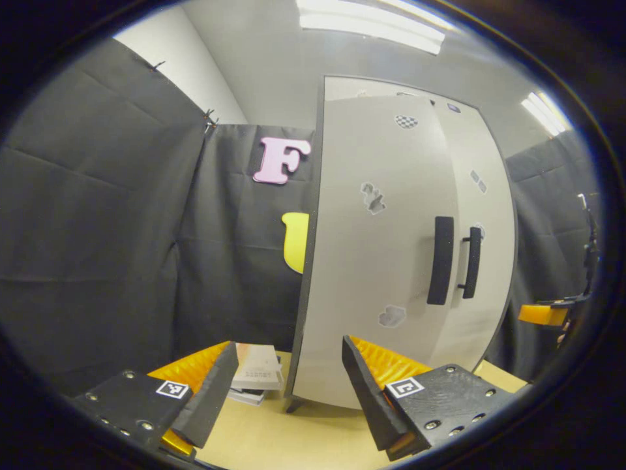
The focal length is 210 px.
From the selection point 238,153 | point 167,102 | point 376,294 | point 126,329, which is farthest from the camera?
point 238,153

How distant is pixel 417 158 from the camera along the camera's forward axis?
0.336 metres

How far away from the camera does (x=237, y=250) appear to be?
0.951 meters

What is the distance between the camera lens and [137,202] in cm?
60.1

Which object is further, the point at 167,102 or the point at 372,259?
the point at 167,102

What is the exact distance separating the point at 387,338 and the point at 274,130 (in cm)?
144.3

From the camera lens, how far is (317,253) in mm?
407

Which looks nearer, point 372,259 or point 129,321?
point 372,259

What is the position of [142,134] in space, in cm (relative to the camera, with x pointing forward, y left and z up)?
(55.6, 69.5, 50.1)

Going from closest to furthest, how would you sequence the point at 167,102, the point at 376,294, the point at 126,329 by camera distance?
the point at 376,294, the point at 126,329, the point at 167,102

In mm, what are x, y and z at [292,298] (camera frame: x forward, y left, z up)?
(964, 93, -350)

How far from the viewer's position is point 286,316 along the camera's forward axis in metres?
0.945

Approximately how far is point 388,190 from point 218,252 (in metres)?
0.825

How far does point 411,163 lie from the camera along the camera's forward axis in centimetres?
34.0

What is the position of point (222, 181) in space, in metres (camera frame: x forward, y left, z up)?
(1.016, 0.484, 0.332)

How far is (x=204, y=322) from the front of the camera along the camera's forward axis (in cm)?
80.8

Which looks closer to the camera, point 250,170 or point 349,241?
point 349,241

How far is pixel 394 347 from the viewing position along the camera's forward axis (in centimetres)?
29.0

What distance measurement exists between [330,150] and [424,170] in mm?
214

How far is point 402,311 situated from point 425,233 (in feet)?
0.483

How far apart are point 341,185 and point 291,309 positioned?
0.773 m

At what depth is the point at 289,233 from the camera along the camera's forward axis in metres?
1.010

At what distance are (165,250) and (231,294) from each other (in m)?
0.389
